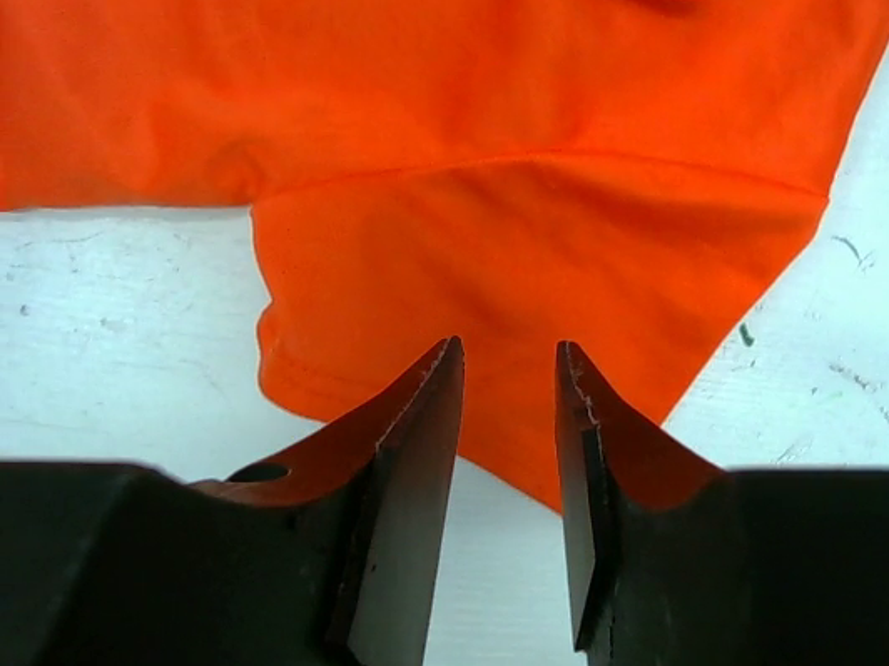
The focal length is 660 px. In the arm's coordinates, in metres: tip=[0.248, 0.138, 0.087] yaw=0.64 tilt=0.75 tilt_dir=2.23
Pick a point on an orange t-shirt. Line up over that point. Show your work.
Orange t-shirt: at (518, 112)
Going straight down, the gripper lands at: (519, 306)
Gap right in the picture ≈ -0.001 m
Gap up in the picture ≈ 0.063 m
Picture right, in the arm's axes = (cos(yaw), sin(yaw)) = (cos(0.64), sin(0.64)) = (0.802, 0.597)
Picture up, in the arm's axes = (-sin(yaw), cos(yaw)) = (-0.597, 0.802)
Move = gap right × picture right + gap up × picture up = -0.001 × (0.802, 0.597) + 0.063 × (-0.597, 0.802) = (-0.038, 0.050) m
Goal = tip + move = (0.248, 0.138) + (-0.038, 0.050) = (0.210, 0.188) m
Distance to move = √((-0.038)² + 0.050²) = 0.063 m
Lined up before moving (within 0.02 m)? 0.063 ≥ 0.02, so no
